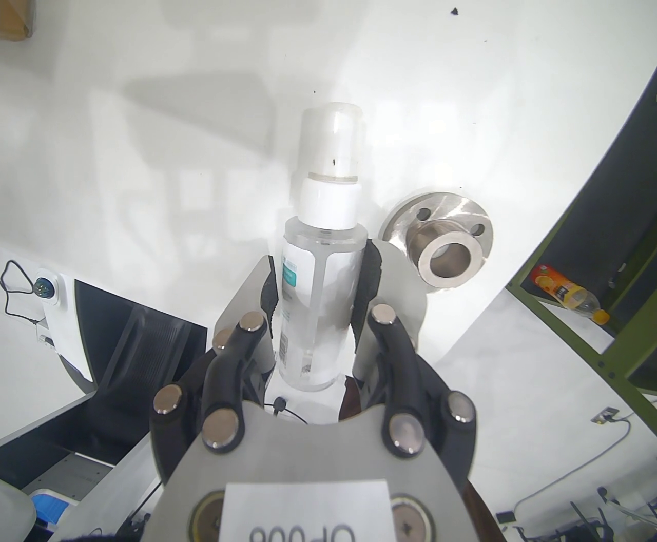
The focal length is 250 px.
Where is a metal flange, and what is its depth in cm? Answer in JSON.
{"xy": [443, 232], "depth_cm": 11.5}
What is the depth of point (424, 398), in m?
0.065
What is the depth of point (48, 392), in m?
1.271
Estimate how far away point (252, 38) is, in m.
0.103
